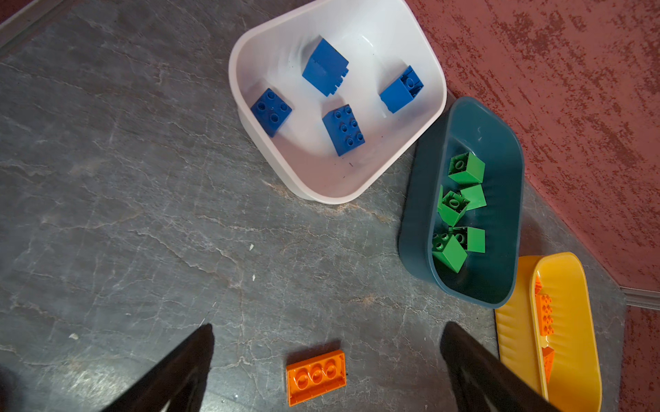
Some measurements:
The teal container at (468, 129): nearer than 20 cm to the end effector's fingertips?

no

Relative to the fingertips, is the dark blue lego at (399, 93) or the green lego at (466, 165) nearer?

the dark blue lego

Fingertips to the white container at (372, 30), what's the distance?

34.6 cm

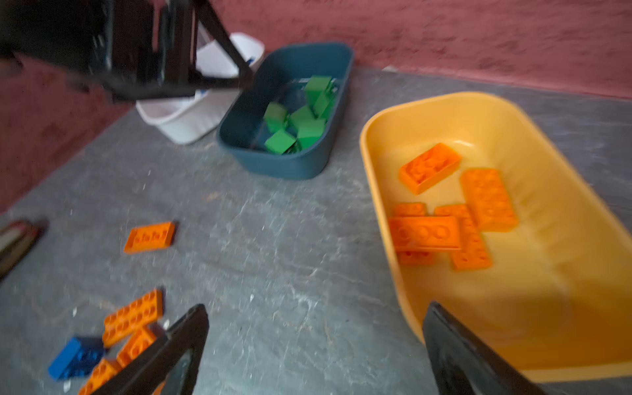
The blue brick at (82, 353): nearer than 10 cm to the end effector's fingertips?

no

Fingertips to the orange plastic brick at (437, 162), what's the distance?

24.3 cm

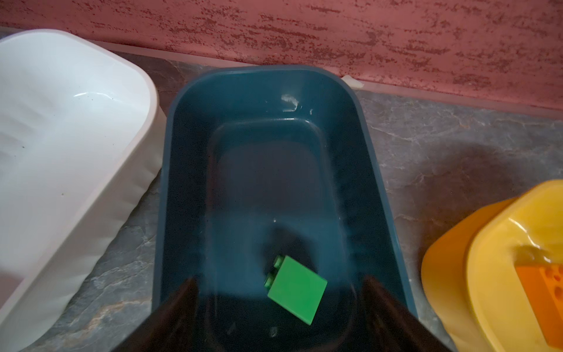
The yellow tub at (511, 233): nearer than 50 cm to the end effector's fingertips?

yes

Fingertips to the small green plastic brick at (298, 287), what's the distance?

7.1 cm

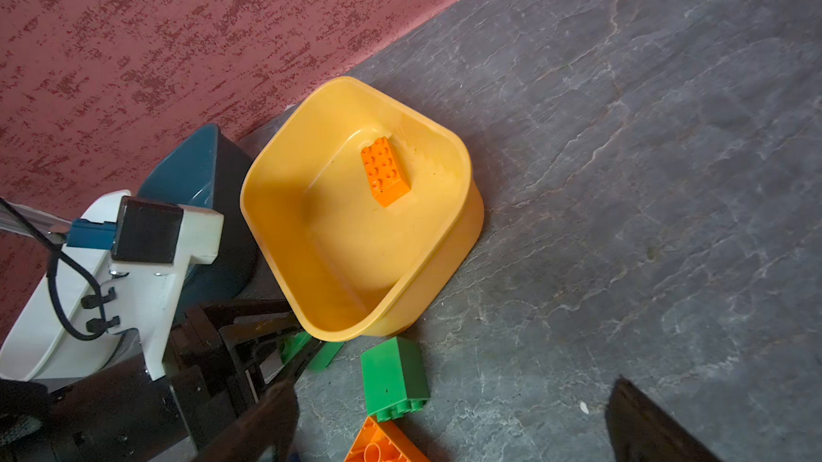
The yellow tub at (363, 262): nearer than 10 cm to the end effector's fingertips?

no

